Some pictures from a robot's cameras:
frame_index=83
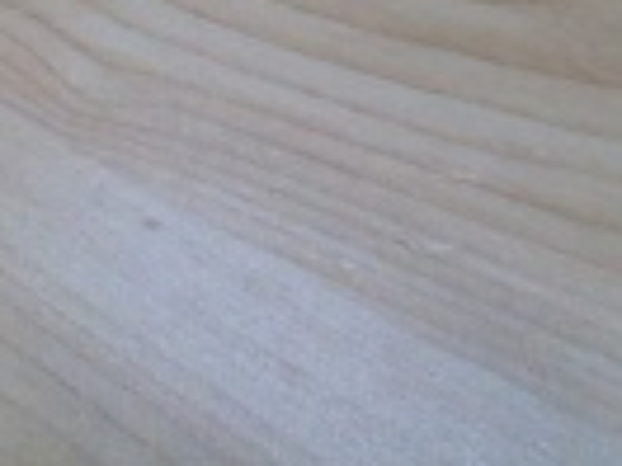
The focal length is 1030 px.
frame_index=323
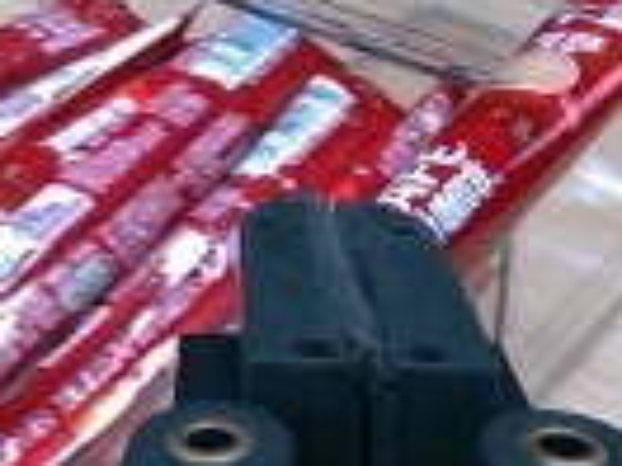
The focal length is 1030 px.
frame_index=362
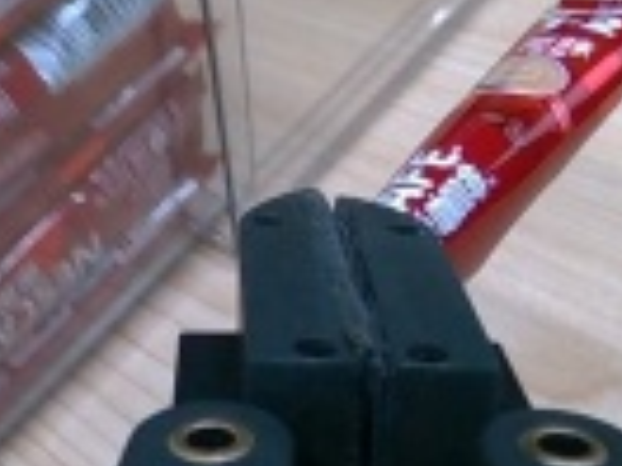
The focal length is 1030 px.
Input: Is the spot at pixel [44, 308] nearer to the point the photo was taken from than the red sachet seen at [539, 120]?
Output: no
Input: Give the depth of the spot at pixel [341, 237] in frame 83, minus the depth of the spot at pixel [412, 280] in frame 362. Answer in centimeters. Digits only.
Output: 7.0
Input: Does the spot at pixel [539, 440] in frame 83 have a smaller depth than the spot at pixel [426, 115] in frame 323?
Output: yes
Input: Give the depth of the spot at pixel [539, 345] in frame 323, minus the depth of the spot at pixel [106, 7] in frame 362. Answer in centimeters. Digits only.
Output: 9.6
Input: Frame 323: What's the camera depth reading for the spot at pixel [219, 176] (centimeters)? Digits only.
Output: 20.6
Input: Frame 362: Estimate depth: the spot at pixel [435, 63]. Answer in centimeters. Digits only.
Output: 27.3
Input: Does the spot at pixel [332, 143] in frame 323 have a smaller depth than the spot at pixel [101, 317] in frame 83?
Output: no
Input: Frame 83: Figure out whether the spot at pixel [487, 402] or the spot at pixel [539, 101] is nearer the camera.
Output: spot at pixel [487, 402]
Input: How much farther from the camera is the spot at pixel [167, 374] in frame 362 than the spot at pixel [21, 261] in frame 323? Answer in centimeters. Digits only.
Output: 3.3
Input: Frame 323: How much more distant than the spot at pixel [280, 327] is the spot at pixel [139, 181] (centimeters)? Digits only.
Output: 10.7
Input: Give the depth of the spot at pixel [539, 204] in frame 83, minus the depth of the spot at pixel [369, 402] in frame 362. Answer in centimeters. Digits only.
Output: 9.0
